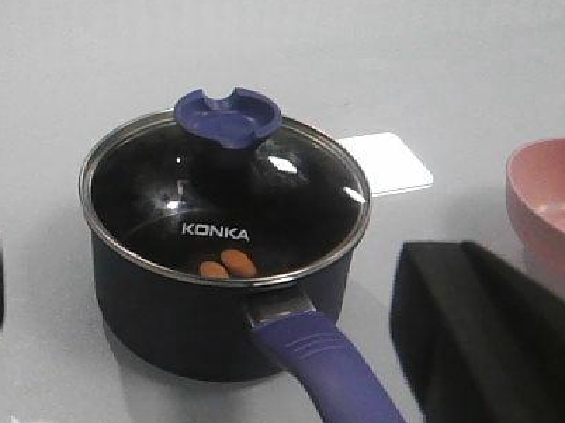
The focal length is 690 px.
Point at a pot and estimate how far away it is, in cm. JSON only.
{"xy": [236, 245], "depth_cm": 35.1}
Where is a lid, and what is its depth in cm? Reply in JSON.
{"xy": [246, 177], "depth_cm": 39.2}
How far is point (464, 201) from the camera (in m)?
0.538
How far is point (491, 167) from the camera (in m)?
0.579
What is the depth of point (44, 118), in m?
0.625
